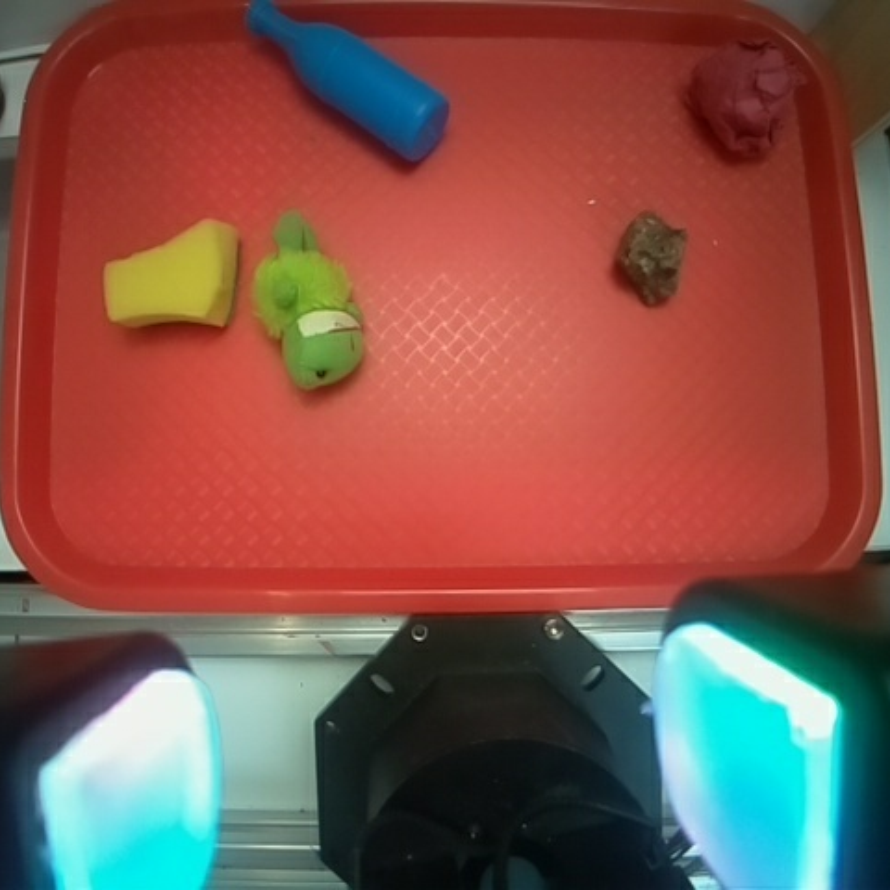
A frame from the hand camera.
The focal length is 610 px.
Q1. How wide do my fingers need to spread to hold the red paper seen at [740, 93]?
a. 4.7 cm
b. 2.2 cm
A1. a. 4.7 cm

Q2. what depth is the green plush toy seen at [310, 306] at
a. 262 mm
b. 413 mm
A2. a. 262 mm

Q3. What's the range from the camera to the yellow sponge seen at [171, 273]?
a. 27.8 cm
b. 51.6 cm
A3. a. 27.8 cm

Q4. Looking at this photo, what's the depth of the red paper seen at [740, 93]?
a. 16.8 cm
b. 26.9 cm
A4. b. 26.9 cm

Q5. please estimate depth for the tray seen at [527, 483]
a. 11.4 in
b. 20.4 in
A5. a. 11.4 in

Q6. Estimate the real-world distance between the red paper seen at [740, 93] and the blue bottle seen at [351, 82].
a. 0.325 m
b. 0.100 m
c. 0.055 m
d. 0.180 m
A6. d. 0.180 m

